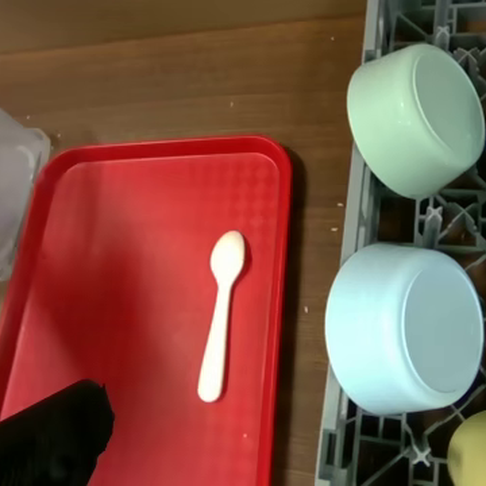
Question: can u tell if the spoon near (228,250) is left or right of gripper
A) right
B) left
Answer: B) left

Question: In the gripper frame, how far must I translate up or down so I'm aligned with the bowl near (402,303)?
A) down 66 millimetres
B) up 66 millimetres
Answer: A) down 66 millimetres

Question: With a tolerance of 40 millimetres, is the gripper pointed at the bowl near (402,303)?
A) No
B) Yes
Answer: A) No

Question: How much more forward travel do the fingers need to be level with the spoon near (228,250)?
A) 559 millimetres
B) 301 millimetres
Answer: B) 301 millimetres

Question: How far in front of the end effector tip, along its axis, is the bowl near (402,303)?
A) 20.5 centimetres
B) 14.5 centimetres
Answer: B) 14.5 centimetres

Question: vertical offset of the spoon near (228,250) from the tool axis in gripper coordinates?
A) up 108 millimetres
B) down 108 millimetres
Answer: B) down 108 millimetres

